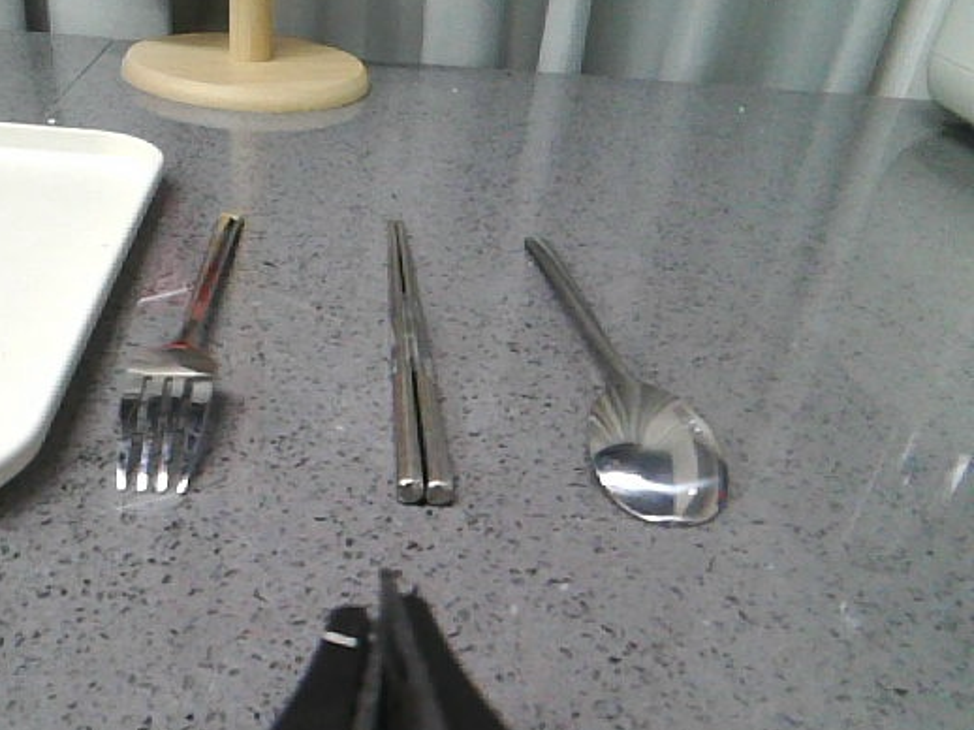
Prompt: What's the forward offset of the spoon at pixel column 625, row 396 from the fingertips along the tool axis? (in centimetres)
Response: The remaining forward travel before the fingers are even with the spoon at pixel column 625, row 396 is 16.9 centimetres.

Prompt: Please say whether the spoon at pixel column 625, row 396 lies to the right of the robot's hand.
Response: yes

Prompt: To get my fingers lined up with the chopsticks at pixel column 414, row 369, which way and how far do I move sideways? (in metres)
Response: The lateral offset of the chopsticks at pixel column 414, row 369 from the gripper fingertips is 0.010 metres right.

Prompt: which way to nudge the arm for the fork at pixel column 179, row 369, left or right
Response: Relative to the gripper, the fork at pixel column 179, row 369 is on the left.

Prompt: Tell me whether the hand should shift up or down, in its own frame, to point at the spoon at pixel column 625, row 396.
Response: In the gripper's own frame, pointing straight at the spoon at pixel column 625, row 396 requires the gripper to move down.

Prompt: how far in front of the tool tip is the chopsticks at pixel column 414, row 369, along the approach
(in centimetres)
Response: Only counting the approach direction, the chopsticks at pixel column 414, row 369 is forward of the fingertip plane by 16.8 centimetres.

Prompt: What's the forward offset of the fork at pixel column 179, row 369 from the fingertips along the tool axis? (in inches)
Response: Looking down the gripper's axis, the fingertips are behind the fork at pixel column 179, row 369 by 5.5 inches.

